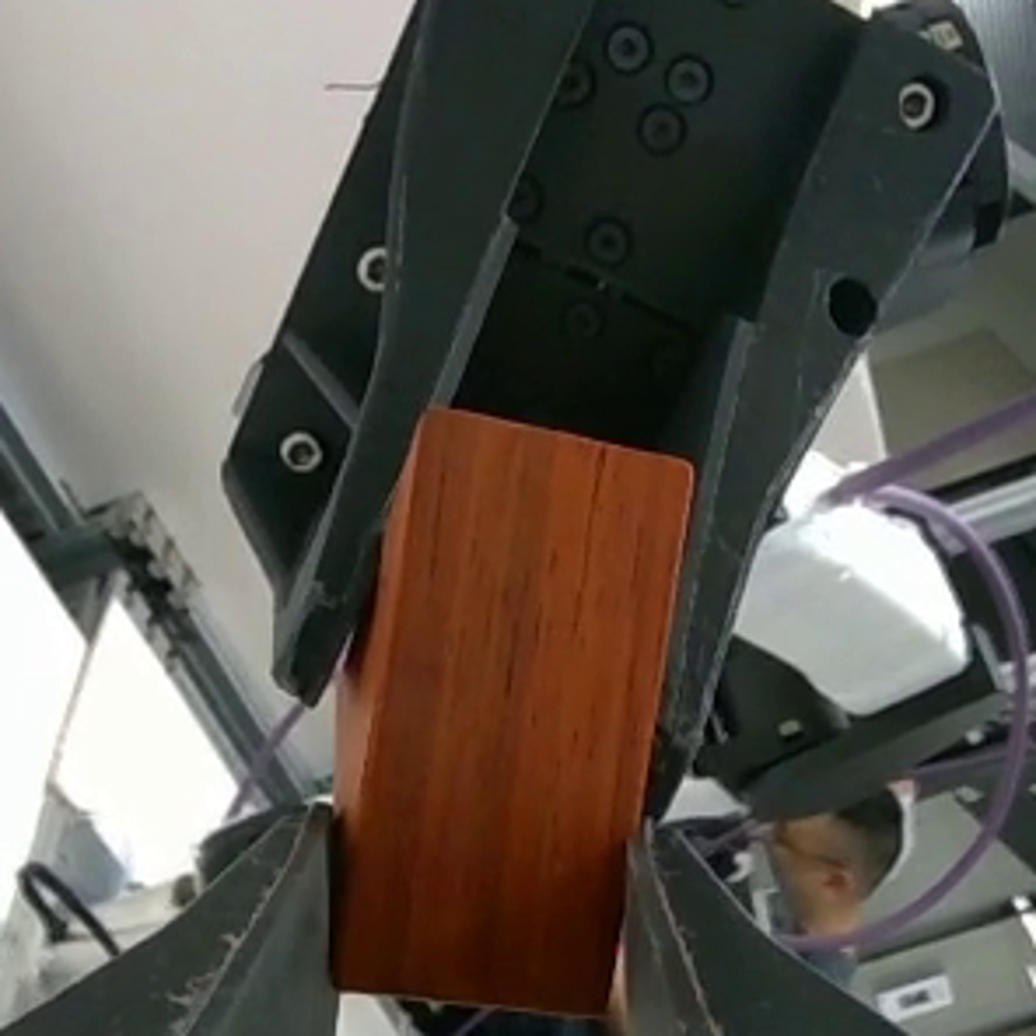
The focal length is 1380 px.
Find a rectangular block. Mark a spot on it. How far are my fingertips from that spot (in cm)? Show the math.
Where the fingertips would meet: at (479, 848), depth ≈ 14.9 cm
Rectangular block: at (502, 684), depth ≈ 14.0 cm
Forward = object depth − fingertip depth = 14.0 − 14.9 = -0.9 cm
Right of the fingertips ≈ 0.3 cm
Down from the fingertips ≈ -1.8 cm
Straight-line distance = √(forward² + right² + down²) = √((-0.9)² + 0.3² + (-1.8)²) = 2.0 cm
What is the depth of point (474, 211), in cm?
17.4
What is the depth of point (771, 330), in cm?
18.3
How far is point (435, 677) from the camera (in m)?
0.139
